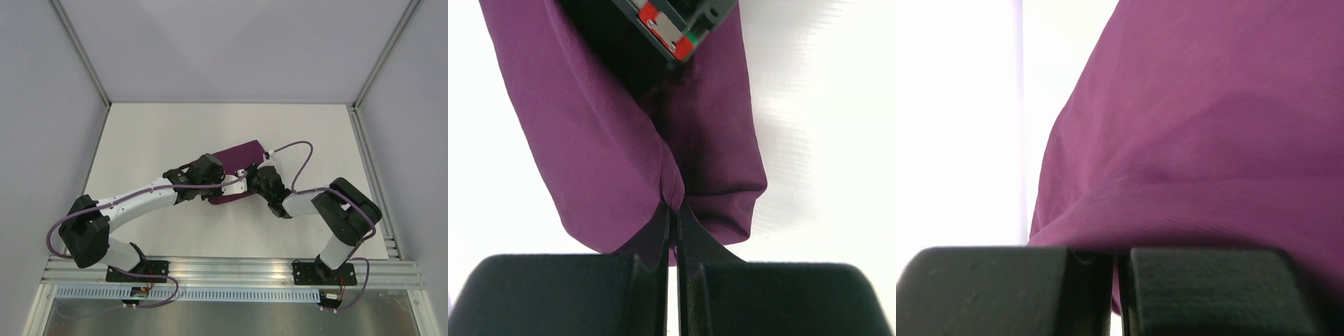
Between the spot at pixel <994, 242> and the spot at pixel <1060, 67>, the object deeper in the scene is the spot at pixel <994, 242>.
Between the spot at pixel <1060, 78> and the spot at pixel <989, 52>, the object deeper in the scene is the spot at pixel <989, 52>.
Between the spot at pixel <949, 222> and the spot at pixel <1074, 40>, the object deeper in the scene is the spot at pixel <949, 222>.
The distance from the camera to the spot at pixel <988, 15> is sixty-four centimetres.
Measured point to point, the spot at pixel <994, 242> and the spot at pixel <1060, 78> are forty-seven centimetres apart.
